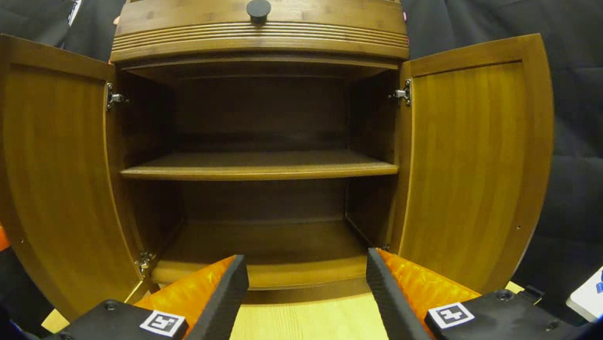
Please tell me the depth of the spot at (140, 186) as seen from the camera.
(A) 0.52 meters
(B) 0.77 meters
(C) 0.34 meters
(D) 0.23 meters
A
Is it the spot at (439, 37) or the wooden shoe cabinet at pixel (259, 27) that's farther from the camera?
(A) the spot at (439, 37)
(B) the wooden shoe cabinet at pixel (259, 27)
A
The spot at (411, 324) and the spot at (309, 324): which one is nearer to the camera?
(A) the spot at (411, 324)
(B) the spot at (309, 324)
A
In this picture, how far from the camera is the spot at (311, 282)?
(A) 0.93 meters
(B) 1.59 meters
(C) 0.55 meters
C
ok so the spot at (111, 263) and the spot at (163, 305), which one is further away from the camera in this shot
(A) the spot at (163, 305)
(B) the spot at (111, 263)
B
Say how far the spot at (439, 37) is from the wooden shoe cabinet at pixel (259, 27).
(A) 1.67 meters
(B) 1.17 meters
B
